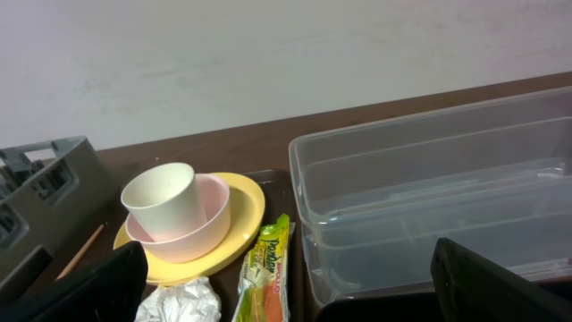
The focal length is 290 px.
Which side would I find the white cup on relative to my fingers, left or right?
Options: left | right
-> left
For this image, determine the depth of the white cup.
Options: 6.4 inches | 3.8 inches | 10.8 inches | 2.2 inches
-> 10.8 inches
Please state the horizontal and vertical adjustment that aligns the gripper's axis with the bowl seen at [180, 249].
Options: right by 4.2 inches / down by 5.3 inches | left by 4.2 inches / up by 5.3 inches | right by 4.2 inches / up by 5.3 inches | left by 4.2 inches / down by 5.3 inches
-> left by 4.2 inches / down by 5.3 inches
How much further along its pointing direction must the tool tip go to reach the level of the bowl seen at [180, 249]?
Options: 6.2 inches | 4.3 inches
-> 6.2 inches
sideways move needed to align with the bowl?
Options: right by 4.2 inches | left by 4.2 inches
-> left by 4.2 inches
